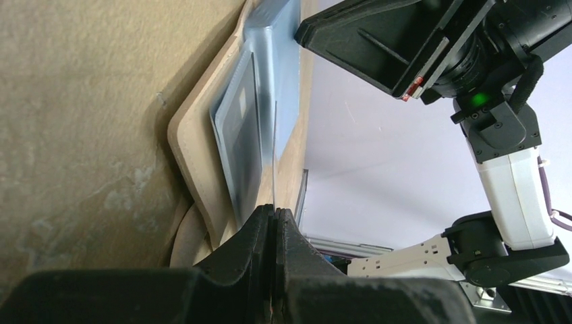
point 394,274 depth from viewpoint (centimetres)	52.0
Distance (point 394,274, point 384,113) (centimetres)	33.9
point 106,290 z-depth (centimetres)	3.1
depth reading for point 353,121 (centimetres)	67.4
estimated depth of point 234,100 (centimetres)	11.8
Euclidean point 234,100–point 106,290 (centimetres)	9.6
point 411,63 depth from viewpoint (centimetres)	20.5
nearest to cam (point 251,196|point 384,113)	point 251,196
